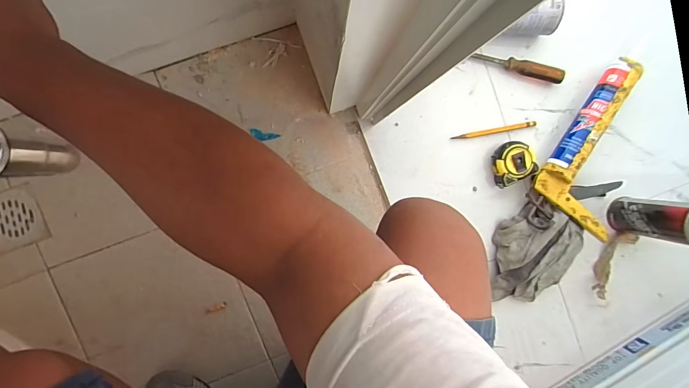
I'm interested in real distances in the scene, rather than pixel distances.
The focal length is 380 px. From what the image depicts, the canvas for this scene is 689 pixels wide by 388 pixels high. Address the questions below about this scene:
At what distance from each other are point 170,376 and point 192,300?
0.424 feet

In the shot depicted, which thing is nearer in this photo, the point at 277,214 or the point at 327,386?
the point at 327,386

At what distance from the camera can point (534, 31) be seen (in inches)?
24.80

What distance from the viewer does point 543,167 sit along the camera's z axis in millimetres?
654

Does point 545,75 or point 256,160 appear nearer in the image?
point 256,160

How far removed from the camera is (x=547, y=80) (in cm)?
64.8

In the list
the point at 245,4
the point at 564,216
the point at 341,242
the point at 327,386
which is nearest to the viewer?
the point at 327,386

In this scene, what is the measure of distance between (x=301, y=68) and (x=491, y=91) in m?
0.336

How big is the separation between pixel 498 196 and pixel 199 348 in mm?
610

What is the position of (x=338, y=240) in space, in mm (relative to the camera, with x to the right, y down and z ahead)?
(-4, 28, 231)

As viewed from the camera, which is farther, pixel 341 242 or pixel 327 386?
pixel 341 242

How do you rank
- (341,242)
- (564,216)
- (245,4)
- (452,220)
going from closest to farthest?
(341,242) < (452,220) < (245,4) < (564,216)

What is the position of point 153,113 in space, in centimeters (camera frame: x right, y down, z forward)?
(-12.4, -5.2, 24.4)

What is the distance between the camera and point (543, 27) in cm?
61.7

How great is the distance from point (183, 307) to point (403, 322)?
0.606m

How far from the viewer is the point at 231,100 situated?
65.9 cm

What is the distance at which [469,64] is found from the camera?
26.25 inches

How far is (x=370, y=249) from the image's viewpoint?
23.1cm

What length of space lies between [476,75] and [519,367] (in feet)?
1.802

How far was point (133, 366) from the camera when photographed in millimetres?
672

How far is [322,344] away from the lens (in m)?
0.195

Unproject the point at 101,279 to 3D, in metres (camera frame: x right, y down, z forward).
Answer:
(-0.433, 0.153, 0.670)

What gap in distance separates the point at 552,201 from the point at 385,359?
0.589 metres
